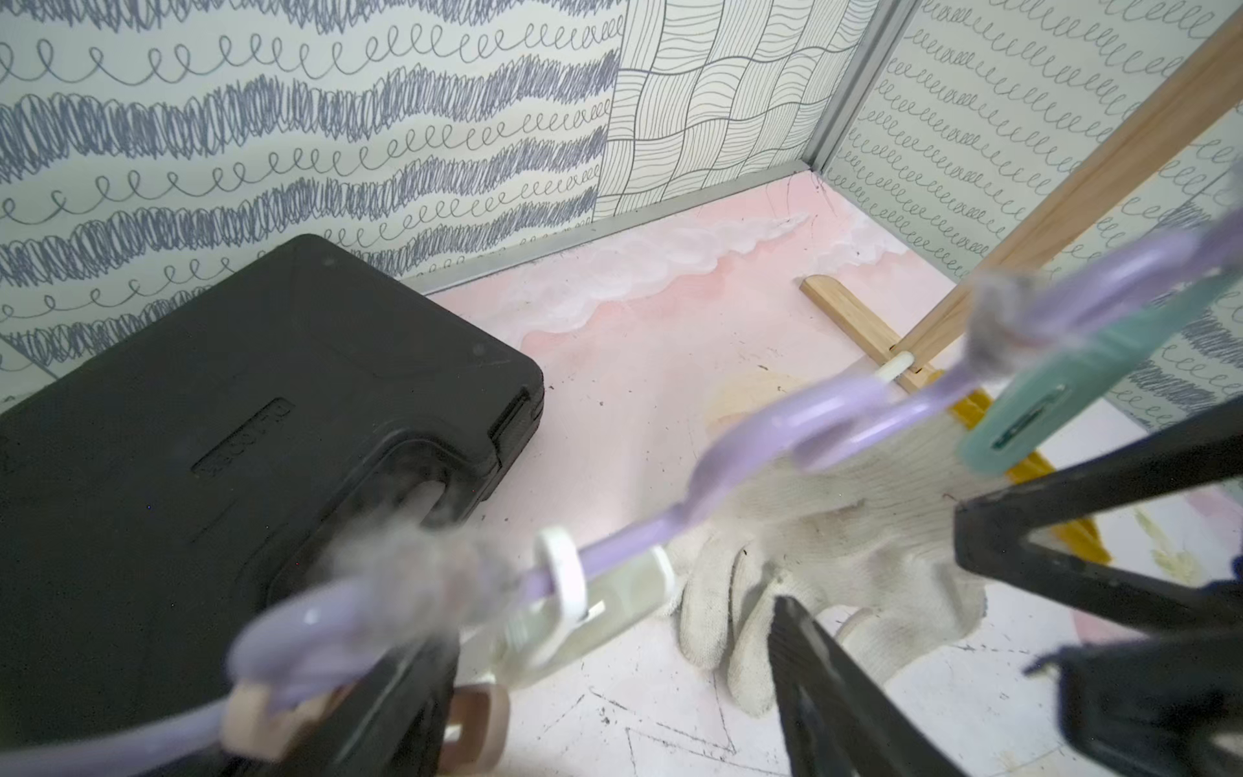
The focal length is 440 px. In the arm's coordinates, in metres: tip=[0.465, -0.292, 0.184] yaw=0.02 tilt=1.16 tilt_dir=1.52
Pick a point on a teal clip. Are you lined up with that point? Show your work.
Teal clip: pixel (1036, 410)
Where the gripper would land if it went straight down: (560, 700)
Gap right in the picture ≈ 0.126 m
Gap up in the picture ≈ 0.054 m
Picture right, in the arm's axes = (cos(yaw), sin(yaw)) = (cos(0.02), sin(0.02)) = (1.000, 0.020)
Picture up, in the arm's axes = (-sin(yaw), cos(yaw)) = (-0.020, 1.000)
Move = gap right * picture right + gap up * picture up = 0.126 * (1.000, 0.020) + 0.054 * (-0.020, 1.000) = (0.125, 0.057) m
Target = tip + move = (0.465, -0.292) + (0.125, 0.057) = (0.590, -0.235) m
Distance to move = sqrt(0.125^2 + 0.057^2) = 0.137 m
Lined up (within 0.02 m)? 0.137 >= 0.02, so no
